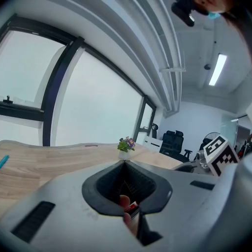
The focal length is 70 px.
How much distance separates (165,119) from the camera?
3.10m

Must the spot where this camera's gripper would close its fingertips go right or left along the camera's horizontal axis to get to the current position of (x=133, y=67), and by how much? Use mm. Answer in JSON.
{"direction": "right", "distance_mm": 103}

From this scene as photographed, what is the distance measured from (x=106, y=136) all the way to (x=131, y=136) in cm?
77.8

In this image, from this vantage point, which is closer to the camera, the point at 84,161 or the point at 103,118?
the point at 84,161

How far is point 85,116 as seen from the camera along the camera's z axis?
0.84 m

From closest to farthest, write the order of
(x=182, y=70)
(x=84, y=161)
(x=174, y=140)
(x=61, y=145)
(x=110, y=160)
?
(x=84, y=161) → (x=110, y=160) → (x=61, y=145) → (x=182, y=70) → (x=174, y=140)

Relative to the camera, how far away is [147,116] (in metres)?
2.19

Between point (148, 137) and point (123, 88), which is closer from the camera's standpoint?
point (123, 88)

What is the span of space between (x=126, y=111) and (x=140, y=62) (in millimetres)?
882

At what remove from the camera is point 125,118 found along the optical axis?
4.802 ft

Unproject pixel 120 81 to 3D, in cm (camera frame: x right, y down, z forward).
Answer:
(-8.2, -74.0, 113.0)

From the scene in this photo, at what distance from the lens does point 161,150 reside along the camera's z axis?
4.585ft

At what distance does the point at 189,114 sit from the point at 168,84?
2.27 m

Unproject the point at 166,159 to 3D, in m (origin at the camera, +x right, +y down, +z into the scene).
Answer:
(0.443, 0.362, 0.718)

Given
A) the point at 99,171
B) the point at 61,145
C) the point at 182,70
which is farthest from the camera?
the point at 182,70

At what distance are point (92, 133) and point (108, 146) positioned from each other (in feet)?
1.41

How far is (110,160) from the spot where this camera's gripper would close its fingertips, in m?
0.42

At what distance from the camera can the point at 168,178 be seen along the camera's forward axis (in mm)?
54

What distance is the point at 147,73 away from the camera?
1.10m

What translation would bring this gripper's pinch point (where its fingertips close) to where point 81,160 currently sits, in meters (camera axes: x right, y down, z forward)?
(-0.255, 0.150, 0.254)

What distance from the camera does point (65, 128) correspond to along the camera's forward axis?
685 mm

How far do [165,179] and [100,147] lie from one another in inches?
25.27

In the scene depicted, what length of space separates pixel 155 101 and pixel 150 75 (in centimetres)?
88.0

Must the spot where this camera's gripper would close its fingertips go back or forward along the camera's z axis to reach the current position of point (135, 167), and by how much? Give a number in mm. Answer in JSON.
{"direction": "back", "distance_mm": 24}

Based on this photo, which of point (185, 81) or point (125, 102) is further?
point (185, 81)

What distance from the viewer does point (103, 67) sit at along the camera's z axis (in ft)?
2.71

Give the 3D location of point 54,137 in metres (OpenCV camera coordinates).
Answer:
(-0.766, 0.123, 0.598)
